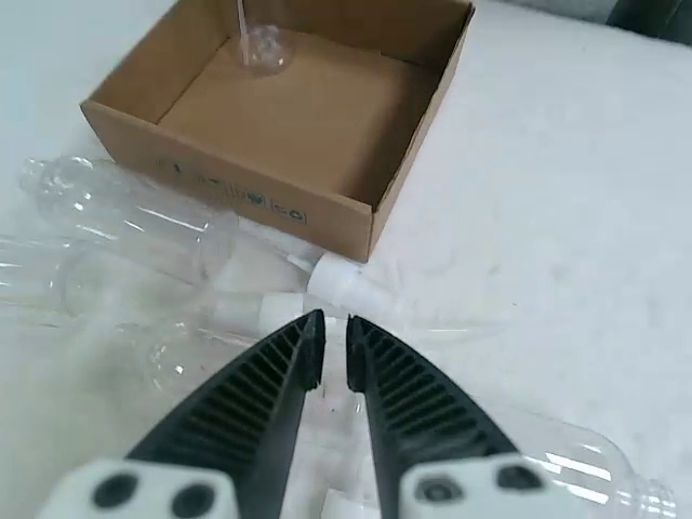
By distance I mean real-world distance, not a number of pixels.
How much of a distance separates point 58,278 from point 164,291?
0.057 m

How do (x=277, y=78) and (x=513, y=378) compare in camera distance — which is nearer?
(x=513, y=378)

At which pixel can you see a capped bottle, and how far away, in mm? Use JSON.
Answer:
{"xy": [261, 49], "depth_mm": 368}

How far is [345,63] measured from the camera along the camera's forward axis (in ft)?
1.204

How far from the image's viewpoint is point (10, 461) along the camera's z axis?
218mm

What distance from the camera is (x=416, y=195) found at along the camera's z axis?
1.012ft

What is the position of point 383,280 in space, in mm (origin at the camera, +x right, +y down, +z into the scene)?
(15, 12, 276)

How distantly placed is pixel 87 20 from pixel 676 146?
1.474ft

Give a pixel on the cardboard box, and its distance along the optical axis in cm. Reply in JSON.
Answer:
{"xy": [250, 199], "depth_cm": 26.7}

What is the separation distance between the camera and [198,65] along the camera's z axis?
34.8 cm

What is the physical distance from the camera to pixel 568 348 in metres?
0.262

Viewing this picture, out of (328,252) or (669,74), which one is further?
(669,74)

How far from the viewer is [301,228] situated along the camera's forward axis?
272 millimetres

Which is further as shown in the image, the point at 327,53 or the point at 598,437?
the point at 327,53

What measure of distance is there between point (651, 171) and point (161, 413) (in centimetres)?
33.4

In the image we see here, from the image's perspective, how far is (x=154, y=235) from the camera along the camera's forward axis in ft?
0.922

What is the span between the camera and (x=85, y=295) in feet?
0.854

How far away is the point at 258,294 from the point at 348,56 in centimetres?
20.7

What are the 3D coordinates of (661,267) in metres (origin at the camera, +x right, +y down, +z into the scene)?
(0.181, 0.005, 0.291)
